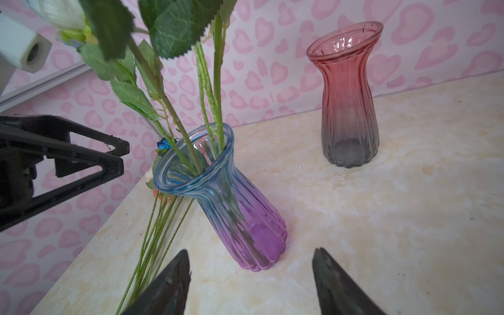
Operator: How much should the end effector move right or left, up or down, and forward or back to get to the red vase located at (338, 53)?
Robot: 119 mm to the right / 99 mm up / 201 mm forward.
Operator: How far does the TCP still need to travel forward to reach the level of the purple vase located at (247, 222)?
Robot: 111 mm.
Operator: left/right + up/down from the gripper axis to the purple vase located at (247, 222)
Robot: 2 mm to the left / 89 mm down.
